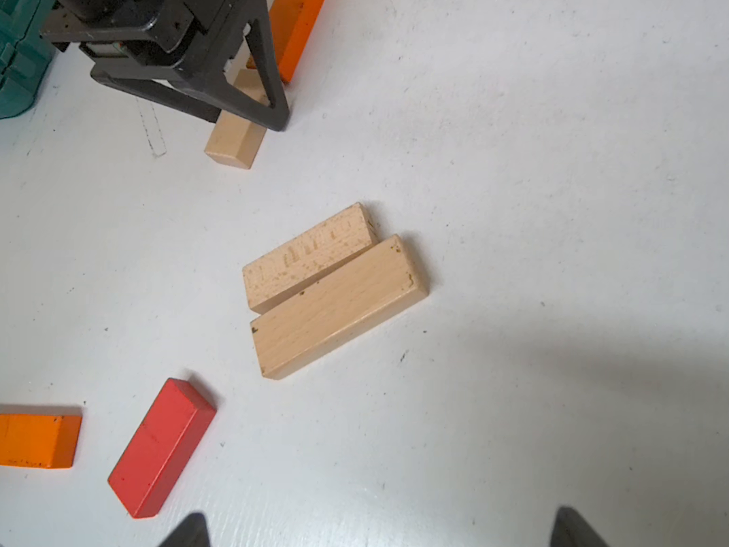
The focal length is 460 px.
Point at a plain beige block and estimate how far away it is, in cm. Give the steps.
Location: (373, 289)
Edges: (257, 354), (414, 263)
Span in the image = √((414 - 257)² + (354 - 263)²) = 181 px
Physical span ≈ 9.0 cm
Depth = focal length × physical span / span in the image = 460 × 9.0 / 181 = 22.9 cm
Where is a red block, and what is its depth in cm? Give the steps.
Location: (178, 419)
Edges: (135, 434), (186, 464)
Span in the image = √((186 - 135)² + (464 - 434)²) = 59 px
Physical span ≈ 3.3 cm
Depth = focal length × physical span / span in the image = 460 × 3.3 / 59 = 25.7 cm
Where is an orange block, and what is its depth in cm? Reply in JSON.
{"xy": [11, 439], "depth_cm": 29.2}
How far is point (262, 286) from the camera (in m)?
0.246
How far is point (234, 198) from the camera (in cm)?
29.4
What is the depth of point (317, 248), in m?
0.239
